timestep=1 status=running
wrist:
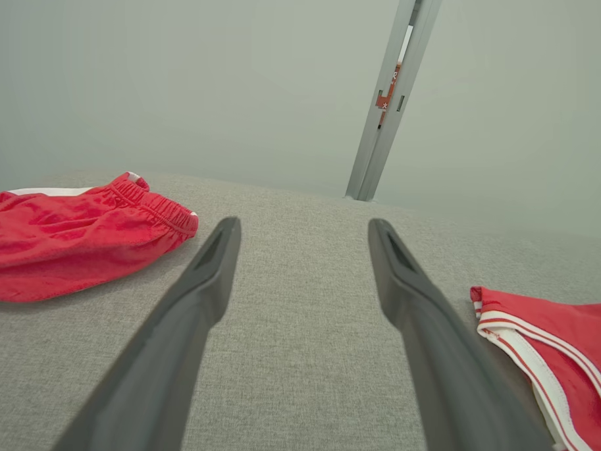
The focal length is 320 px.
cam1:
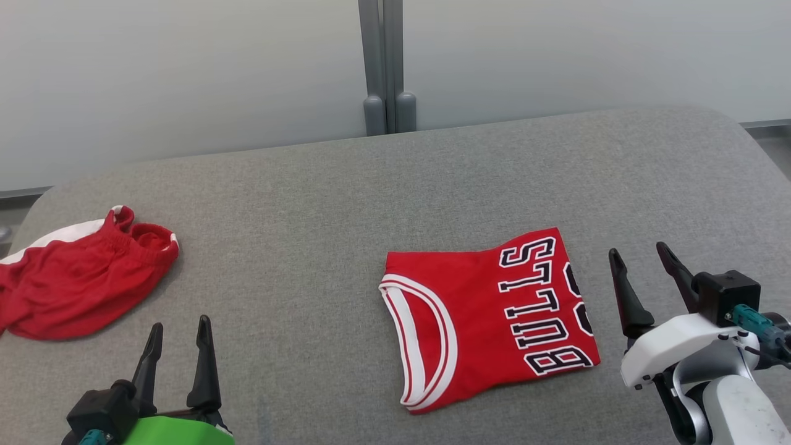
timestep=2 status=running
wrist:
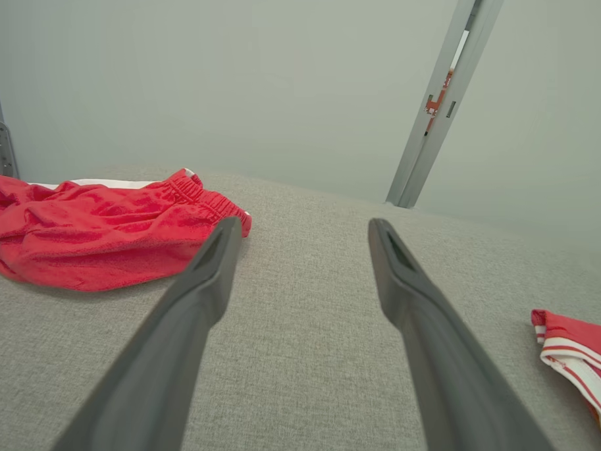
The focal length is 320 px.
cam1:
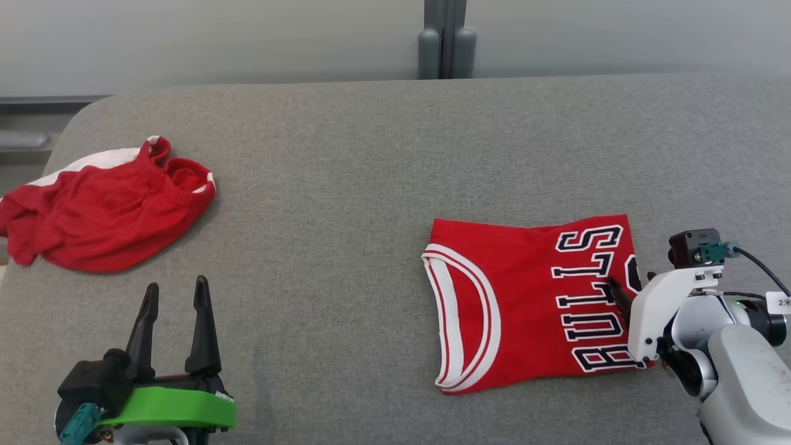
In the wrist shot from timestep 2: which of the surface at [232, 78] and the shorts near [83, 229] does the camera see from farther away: the surface at [232, 78]
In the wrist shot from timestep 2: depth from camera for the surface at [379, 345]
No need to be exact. 25 centimeters
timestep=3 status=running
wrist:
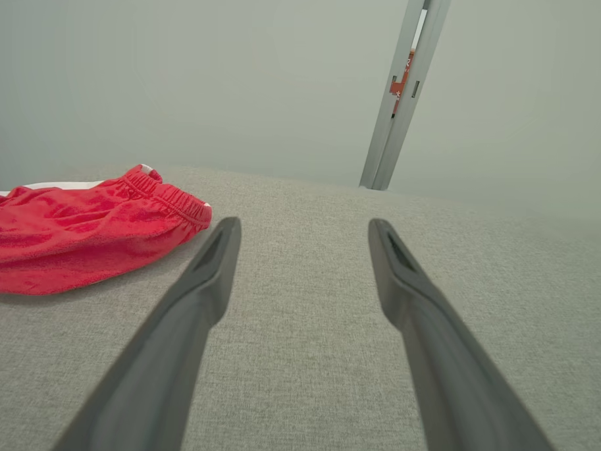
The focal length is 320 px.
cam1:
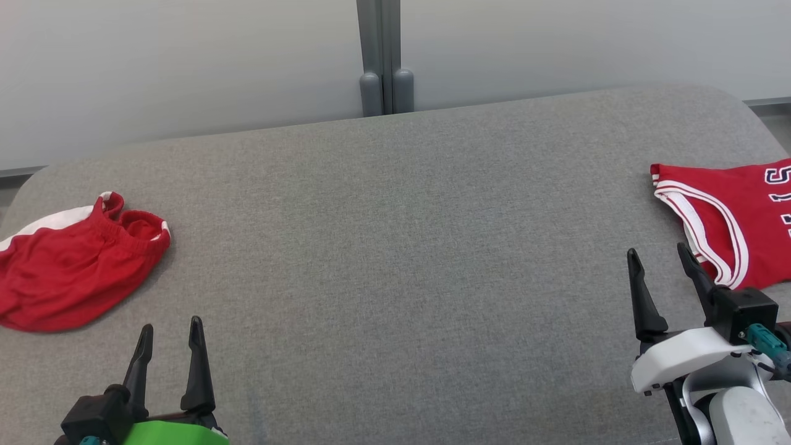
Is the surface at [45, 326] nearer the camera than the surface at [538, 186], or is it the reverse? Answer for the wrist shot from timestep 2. the surface at [45, 326]
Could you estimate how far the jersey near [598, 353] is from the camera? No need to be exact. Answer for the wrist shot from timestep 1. 25 centimeters
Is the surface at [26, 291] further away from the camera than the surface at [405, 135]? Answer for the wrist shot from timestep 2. no
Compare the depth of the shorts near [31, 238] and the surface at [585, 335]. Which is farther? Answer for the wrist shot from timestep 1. the surface at [585, 335]
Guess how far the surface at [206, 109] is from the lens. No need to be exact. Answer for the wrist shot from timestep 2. 71 centimeters
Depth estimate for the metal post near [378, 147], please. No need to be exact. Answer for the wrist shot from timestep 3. 75 centimeters
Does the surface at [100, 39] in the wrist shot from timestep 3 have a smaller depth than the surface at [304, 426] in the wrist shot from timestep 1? no
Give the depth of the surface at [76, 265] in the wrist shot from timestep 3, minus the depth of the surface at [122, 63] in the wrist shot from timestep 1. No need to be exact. -41 centimeters
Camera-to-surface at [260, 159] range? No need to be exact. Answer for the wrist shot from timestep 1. 76 centimeters
